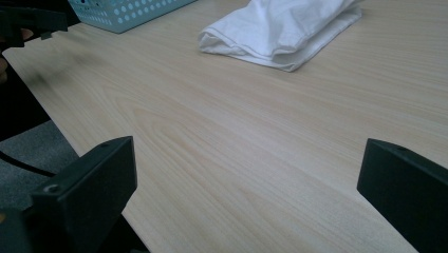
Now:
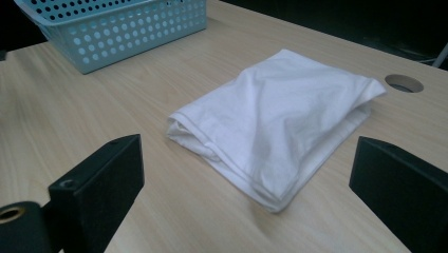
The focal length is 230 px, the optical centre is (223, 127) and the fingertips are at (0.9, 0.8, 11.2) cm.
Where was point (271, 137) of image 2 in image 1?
[281, 20]
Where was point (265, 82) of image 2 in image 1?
[271, 0]
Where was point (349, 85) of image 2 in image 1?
out of view
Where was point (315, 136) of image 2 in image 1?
[316, 22]
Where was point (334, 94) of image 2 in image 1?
out of view
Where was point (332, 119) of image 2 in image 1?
[328, 10]
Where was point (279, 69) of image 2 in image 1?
out of view
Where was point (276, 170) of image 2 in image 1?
[289, 33]
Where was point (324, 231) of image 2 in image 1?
[332, 73]
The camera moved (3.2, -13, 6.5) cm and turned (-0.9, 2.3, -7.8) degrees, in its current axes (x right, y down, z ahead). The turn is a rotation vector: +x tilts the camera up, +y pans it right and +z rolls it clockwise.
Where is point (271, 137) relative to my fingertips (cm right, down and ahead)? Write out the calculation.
Same point in image 1: (281, 20)
Lens distortion: small
With the camera's turn undone = (281, 20) rotated by (0.9, -2.3, 7.8) degrees = (286, 25)
Shift in y = 25 - 137 = -112 px
Pixels from centre = 25 - 127 = -102 px
Depth = (focal length × move down - pixels from centre × move ahead) / shift = (230 × (-13) - (-102) × 6.5) / (-112) = (-2990 - (-663)) / (-112) = -2327 / (-112) = 20.8 cm
Right of the camera = (x - centre x) × depth / focal length = (271 - 223) × 20.8 / 230 = 4.3 cm
Down from the camera = (y - centre y) × depth / focal length = (137 - 127) × 20.8 / 230 = 0.9 cm
Offset = (right, down, depth) - fingertips = (4.3, 0.9, 20.8) - (0.9, 0.8, 11.2) = (3.4, 0.1, 9.6) cm
Is that point where the fingertips would close? no
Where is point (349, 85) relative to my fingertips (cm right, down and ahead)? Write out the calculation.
Same point in image 1: out of view, so can't triangulate
Estimated depth ≈ 26.2 cm
Right of the camera = (x - centre x) × depth / focal length = (349 - 223) × 26.2 / 230 = 14.4 cm
Down from the camera = (y - centre y) × depth / focal length = (85 - 127) × 26.2 / 230 = -4.8 cm
Offset = (right, down, depth) - fingertips = (14.4, -4.8, 26.2) - (0.9, 0.8, 11.2) = (13.5, -5.6, 15.0) cm
Is that point where the fingertips would close? no
